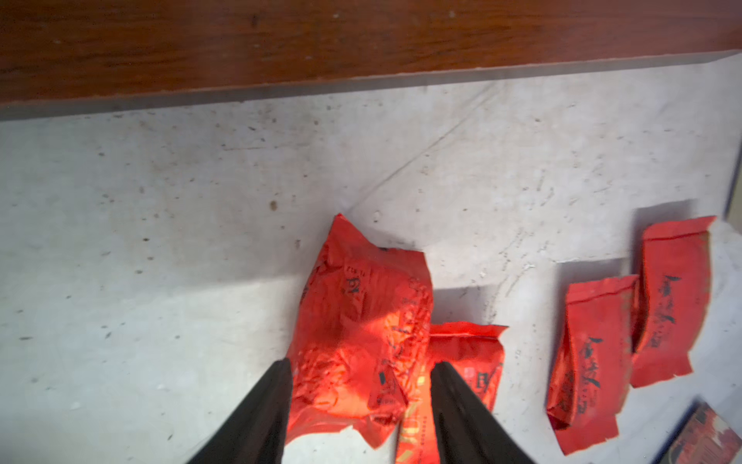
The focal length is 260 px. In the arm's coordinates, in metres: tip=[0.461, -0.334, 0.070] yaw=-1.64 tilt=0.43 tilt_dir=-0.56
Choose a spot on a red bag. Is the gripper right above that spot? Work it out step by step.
Red bag: at (361, 334)
Spot straight below the gripper: (358, 358)
Offset right in the picture: about 0.001 m
Offset up in the picture: about 0.009 m
Picture right, in the arm's axes = (cos(yaw), sin(yaw)) = (cos(-1.64), sin(-1.64)) = (-0.069, -0.998)
Picture up, in the arm's axes = (-sin(yaw), cos(yaw)) = (0.998, -0.069)
Move = offset right * picture right + offset up * picture up = 0.001 * (-0.069, -0.998) + 0.009 * (0.998, -0.069) = (0.009, -0.002) m
Target = tip + move = (0.461, -0.334) + (0.009, -0.002) = (0.470, -0.336) m
Length of the move = sqrt(0.009^2 + (-0.002)^2) = 0.009 m
Lined up (within 0.02 m)? 0.009 < 0.02, so yes
